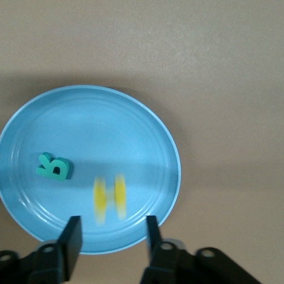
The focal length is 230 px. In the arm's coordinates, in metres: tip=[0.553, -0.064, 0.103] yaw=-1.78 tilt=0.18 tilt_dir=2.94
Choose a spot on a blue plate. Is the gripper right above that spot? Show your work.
Blue plate: pixel (133, 124)
Going straight down, the gripper lands at: (117, 169)
Offset right in the image ≈ 0.017 m
Offset up in the image ≈ 0.053 m
Image right, in the arm's axes = (cos(yaw), sin(yaw)) = (cos(-1.78), sin(-1.78)) = (-0.208, -0.978)
Image up, in the arm's axes = (-sin(yaw), cos(yaw)) = (0.978, -0.208)
Move = offset right × image right + offset up × image up = 0.017 × (-0.208, -0.978) + 0.053 × (0.978, -0.208) = (0.048, -0.028) m
New position = tip + move = (0.553, -0.064) + (0.048, -0.028) = (0.601, -0.092) m
Distance to move = √(0.048² + (-0.028)²) = 0.056 m
Lined up (within 0.02 m)? 0.056 ≥ 0.02, so no
